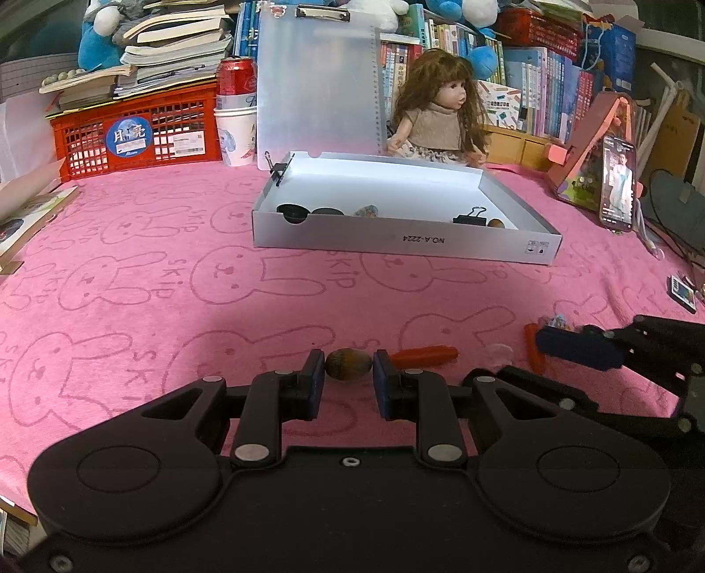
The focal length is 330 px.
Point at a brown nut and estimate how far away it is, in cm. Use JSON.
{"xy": [348, 364], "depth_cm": 16.8}
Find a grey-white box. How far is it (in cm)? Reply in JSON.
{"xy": [397, 240], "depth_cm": 27.9}
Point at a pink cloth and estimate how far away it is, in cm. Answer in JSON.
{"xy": [132, 282], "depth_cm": 22.6}
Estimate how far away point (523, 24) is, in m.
0.52
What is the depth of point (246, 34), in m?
0.43
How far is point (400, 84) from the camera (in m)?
0.54
